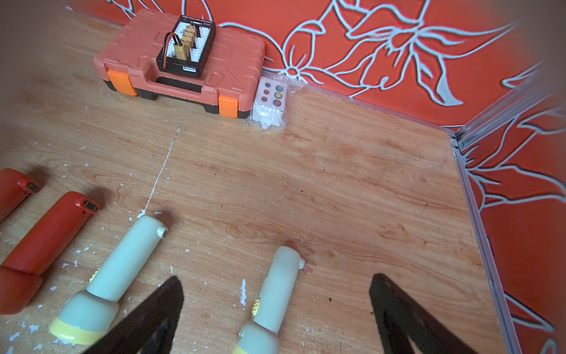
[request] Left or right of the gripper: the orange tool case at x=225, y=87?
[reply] left
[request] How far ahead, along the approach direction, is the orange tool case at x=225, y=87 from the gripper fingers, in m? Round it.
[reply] 0.31
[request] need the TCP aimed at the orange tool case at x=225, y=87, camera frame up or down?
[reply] up
